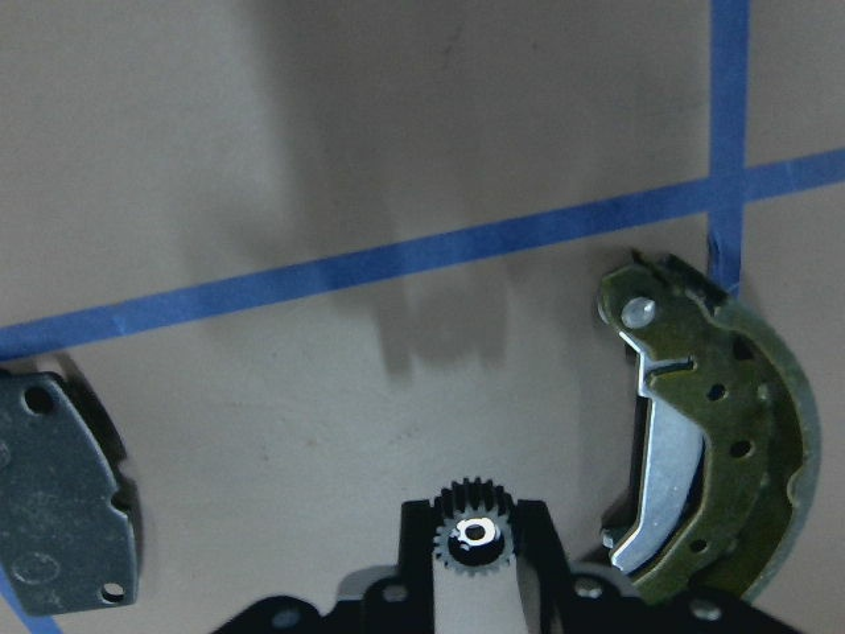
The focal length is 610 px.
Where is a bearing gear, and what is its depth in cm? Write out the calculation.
Location: (473, 534)
Endpoints: (473, 481), (473, 573)
Size in pixels = 573 - 481 = 92 px
Real size ≈ 2.2 cm
Distance from the camera = focal length * real size / size in pixels = 610 * 2.2 / 92 = 14.6 cm
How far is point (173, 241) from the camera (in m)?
0.157
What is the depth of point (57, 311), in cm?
16.2
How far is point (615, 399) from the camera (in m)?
0.198
